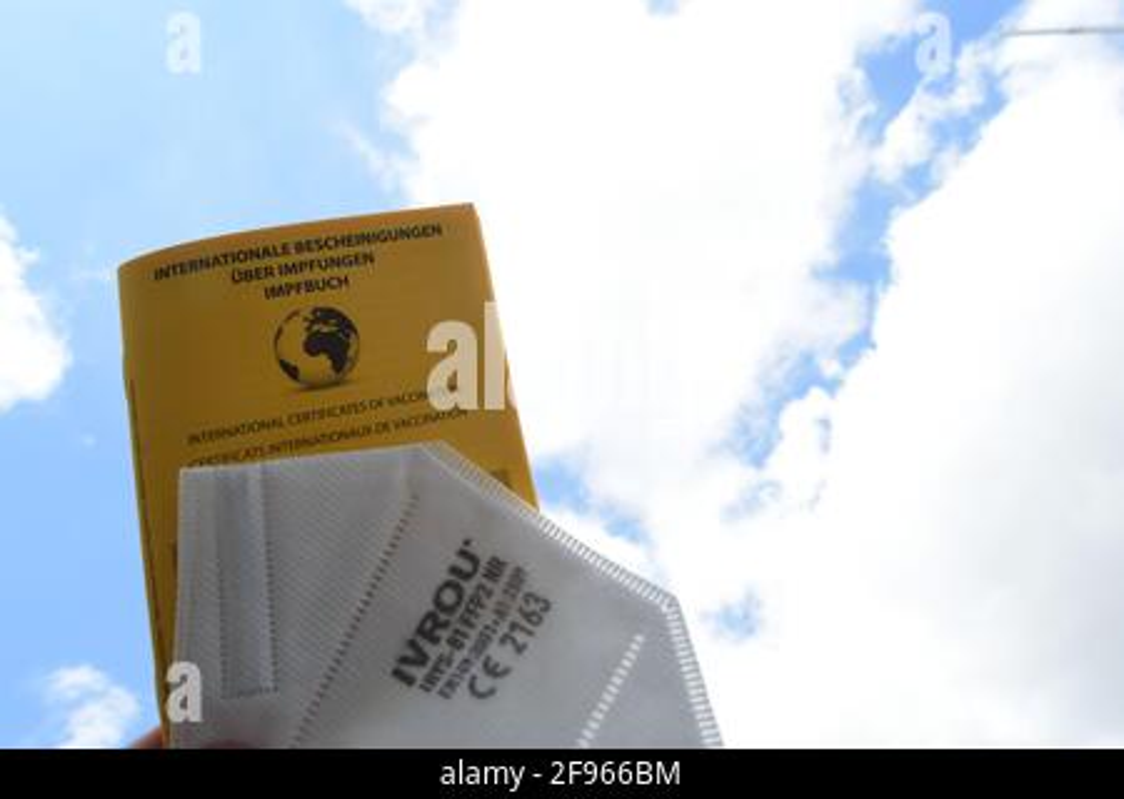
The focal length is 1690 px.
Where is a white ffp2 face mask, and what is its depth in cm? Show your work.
Location: (418, 615)
Endpoints: (183, 565), (698, 675)
Size in pixels = sqrt((698 - 183)^2 + (675 - 565)^2) = 527 px
Real size: about 11.7 cm
Depth = focal length * real size / size in pixels = 1690 * 11.7 / 527 = 37.5 cm
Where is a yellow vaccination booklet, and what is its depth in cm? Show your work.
Location: (303, 360)
Endpoints: (133, 435), (488, 275)
Size in pixels = sqrt((488 - 133)^2 + (435 - 275)^2) = 389 px
Real size: about 10.2 cm
Depth = focal length * real size / size in pixels = 1690 * 10.2 / 389 = 44.3 cm
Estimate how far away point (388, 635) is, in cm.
37.4
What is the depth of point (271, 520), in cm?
37.8
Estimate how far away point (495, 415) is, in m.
0.45
